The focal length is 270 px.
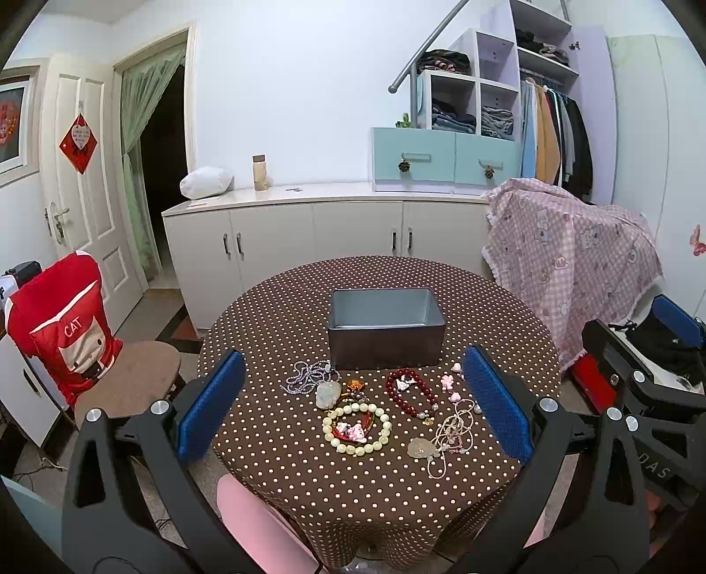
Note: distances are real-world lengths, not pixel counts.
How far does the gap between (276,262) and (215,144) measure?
2.950 ft

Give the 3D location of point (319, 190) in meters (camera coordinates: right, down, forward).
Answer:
(-0.168, -0.398, 1.261)

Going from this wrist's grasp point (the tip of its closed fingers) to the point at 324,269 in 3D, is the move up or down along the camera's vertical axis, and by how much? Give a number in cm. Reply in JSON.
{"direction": "up", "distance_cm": 4.4}

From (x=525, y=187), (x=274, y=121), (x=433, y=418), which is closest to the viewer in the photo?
(x=433, y=418)

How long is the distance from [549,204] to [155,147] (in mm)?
2632

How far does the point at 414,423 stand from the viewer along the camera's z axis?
0.839ft

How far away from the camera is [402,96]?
126.6 centimetres

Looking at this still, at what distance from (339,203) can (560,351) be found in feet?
3.613

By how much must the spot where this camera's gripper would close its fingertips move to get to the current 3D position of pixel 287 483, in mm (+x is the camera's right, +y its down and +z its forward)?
(-62, 159, 60)

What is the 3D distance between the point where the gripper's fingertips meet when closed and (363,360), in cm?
20.8

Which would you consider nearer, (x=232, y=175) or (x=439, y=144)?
(x=439, y=144)

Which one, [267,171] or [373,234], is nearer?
[373,234]

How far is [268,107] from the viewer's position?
1.285 metres

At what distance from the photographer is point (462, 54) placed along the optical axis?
88.1cm

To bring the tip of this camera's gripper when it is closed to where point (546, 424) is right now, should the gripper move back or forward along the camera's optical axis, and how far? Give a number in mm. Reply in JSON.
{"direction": "back", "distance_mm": 76}

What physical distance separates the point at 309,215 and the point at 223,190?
65.7cm

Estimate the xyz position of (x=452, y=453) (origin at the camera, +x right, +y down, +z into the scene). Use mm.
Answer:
(96, 179, 215)

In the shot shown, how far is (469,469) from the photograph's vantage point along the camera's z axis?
0.639ft

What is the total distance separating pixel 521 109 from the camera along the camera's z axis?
96.5cm

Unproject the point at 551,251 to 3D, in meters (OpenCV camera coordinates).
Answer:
(0.680, -0.074, 0.766)

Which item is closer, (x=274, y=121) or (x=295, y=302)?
(x=295, y=302)

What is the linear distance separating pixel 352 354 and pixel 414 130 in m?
1.044

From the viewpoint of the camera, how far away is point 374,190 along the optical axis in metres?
1.174

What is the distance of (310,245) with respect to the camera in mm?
1158

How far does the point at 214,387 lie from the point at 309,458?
7.83 inches

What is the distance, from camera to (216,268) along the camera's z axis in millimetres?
1198

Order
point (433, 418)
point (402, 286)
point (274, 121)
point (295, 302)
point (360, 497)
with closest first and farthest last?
point (360, 497) < point (433, 418) < point (295, 302) < point (402, 286) < point (274, 121)
